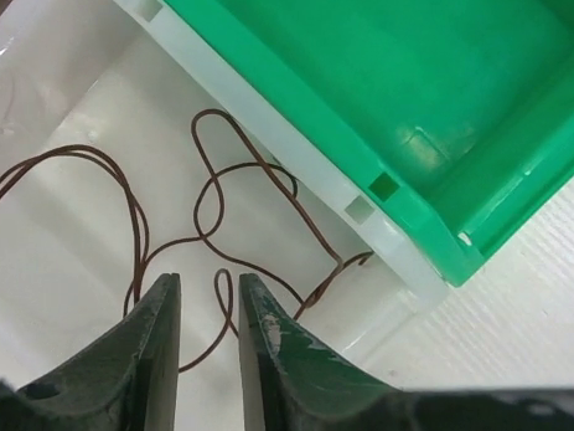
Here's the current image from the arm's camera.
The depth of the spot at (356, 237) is 24cm.
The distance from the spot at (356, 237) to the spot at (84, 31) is 14cm.
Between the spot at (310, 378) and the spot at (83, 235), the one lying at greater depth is the spot at (83, 235).
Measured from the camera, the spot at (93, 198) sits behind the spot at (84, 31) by 5cm.
